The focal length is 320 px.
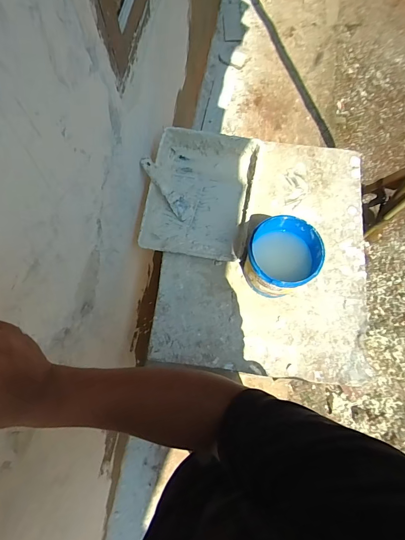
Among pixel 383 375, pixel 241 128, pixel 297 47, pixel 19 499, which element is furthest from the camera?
pixel 297 47

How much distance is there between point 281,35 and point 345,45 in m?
0.432

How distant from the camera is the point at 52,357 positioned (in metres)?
0.552

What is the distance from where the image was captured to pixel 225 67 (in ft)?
6.019

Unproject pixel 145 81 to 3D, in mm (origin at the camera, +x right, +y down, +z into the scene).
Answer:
(-146, -482, 826)

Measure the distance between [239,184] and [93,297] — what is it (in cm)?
50.7

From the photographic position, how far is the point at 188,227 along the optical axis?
2.898 ft

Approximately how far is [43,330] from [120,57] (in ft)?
1.869

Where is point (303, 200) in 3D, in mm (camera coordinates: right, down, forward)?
(294, -203, 937)

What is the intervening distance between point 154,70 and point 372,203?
1.197 metres

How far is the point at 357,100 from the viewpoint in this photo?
6.207 feet

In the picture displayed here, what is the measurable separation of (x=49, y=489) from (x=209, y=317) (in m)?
0.482

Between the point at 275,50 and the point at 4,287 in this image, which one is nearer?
the point at 4,287

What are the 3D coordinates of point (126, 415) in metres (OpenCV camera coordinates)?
(-0.072, 0.139, 0.308)

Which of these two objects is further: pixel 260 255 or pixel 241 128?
pixel 241 128

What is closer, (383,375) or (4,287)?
(4,287)

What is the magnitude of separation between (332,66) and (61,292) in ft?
6.985

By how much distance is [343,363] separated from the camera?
804 mm

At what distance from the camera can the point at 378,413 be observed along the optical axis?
1.361 m

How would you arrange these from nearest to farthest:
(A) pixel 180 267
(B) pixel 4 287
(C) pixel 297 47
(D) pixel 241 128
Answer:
(B) pixel 4 287, (A) pixel 180 267, (D) pixel 241 128, (C) pixel 297 47

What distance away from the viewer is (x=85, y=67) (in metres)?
0.524

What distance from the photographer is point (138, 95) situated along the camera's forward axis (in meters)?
0.796

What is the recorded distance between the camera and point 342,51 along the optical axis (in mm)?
2013
